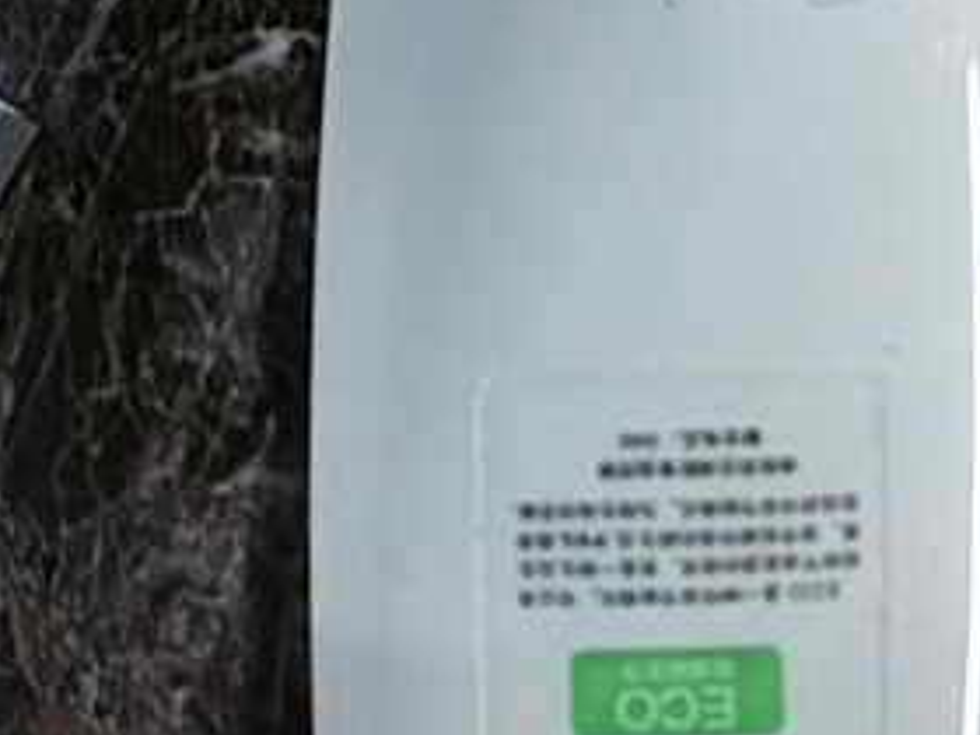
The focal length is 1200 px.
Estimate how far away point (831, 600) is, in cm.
8.1
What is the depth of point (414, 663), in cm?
8.0
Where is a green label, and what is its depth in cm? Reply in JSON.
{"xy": [659, 698], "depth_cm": 7.9}
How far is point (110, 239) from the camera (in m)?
0.103
